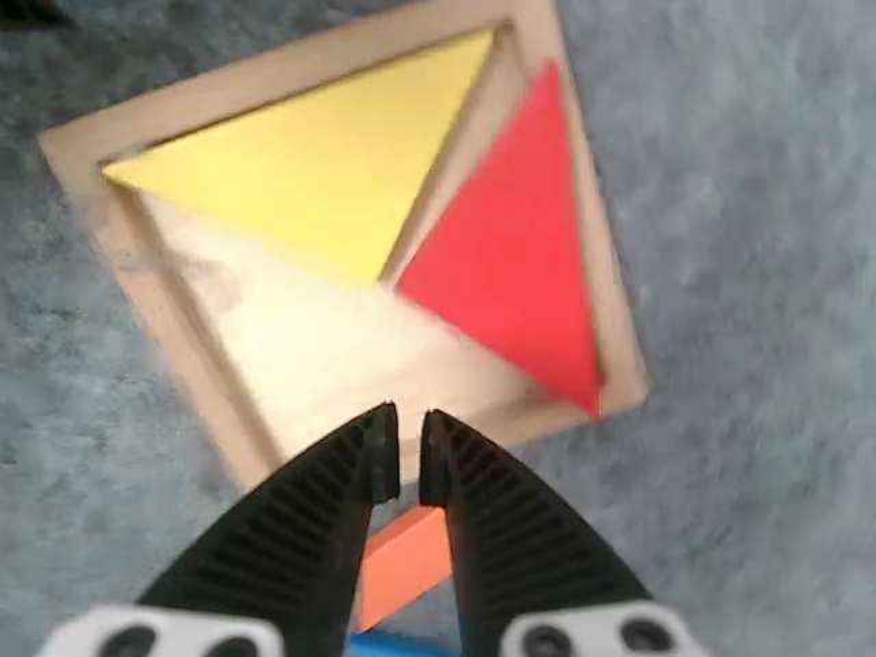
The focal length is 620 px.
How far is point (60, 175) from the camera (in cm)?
14.7
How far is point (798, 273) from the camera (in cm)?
18.7
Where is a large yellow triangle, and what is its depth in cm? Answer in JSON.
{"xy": [315, 174], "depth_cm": 15.2}
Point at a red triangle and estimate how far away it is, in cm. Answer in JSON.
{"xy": [497, 270], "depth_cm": 16.4}
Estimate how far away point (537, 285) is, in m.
0.168
